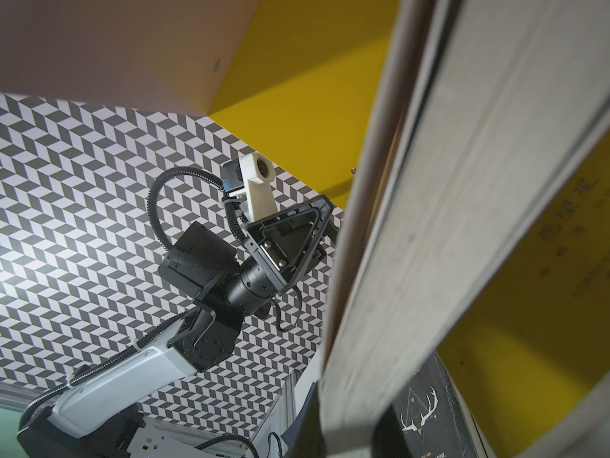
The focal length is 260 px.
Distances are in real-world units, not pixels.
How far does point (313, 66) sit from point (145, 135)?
46.6 cm

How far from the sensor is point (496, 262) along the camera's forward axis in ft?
0.160

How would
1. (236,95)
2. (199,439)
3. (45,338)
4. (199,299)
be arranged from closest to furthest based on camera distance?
(199,439) → (236,95) → (199,299) → (45,338)

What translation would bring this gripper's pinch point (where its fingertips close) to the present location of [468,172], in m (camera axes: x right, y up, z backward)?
(0.023, 0.062, 0.048)

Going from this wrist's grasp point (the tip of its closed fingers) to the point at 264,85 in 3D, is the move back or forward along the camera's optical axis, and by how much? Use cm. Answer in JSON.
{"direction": "forward", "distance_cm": 12.9}

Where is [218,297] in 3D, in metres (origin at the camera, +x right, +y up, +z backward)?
(-0.108, -0.082, -0.334)

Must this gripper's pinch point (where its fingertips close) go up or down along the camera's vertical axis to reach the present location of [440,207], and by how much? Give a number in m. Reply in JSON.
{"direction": "up", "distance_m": 0.057}

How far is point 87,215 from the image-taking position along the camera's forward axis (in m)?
0.575

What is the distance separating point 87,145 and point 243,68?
19.38 inches

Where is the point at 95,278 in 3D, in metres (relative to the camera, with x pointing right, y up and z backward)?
(-0.472, -0.105, -0.615)

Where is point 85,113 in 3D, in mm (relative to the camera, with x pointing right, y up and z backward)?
(-413, 204, -524)

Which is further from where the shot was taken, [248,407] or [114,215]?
[248,407]

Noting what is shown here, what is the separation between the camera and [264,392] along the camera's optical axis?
79.6 centimetres

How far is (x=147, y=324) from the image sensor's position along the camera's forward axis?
0.668 meters

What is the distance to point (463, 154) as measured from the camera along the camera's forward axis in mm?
45

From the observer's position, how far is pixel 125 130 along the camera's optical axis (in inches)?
21.29

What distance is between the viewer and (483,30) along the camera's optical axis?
0.041m

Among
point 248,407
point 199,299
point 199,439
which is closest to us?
point 199,439

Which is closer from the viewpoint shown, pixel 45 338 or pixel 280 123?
pixel 280 123

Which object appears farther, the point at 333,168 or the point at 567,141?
the point at 333,168

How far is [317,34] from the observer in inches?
8.29

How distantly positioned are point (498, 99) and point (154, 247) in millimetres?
687

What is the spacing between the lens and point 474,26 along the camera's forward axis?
0.041 meters

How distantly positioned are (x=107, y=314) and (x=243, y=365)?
363 mm

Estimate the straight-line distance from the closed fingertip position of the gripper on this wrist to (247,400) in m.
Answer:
0.847

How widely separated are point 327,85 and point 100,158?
537 millimetres

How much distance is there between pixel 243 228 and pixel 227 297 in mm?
102
